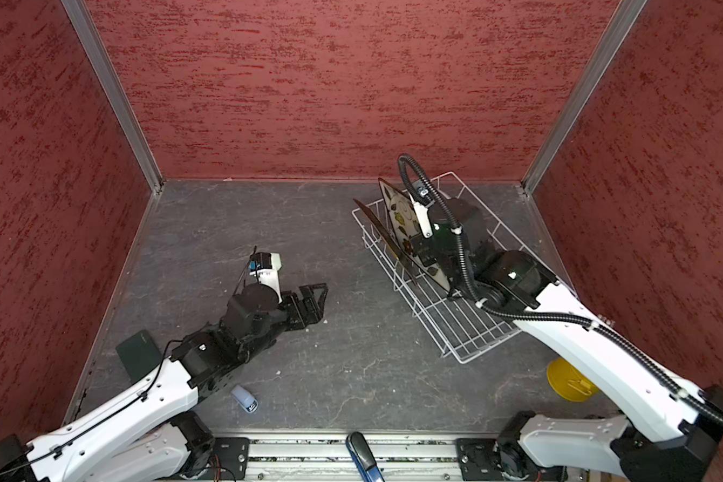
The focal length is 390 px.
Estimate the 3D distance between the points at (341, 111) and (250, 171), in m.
0.370
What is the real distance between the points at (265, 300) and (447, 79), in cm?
76.0
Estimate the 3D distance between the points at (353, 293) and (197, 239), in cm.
46.7
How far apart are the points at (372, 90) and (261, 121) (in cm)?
31.8
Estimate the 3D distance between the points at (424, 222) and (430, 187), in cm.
18.9
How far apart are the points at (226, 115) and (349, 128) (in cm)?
34.6
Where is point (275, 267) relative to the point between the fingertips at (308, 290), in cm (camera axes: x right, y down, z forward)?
-5.4, -5.4, -7.7
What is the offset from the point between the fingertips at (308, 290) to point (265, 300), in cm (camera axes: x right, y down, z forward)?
-5.5, -2.0, -19.7
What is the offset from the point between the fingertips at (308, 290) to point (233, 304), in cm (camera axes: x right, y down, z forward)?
-9.7, -1.9, -21.5
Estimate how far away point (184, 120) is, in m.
1.107
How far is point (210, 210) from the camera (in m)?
1.185
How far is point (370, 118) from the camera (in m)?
1.096
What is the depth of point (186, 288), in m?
0.989
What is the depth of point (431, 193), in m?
0.483
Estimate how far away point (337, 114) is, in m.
1.073
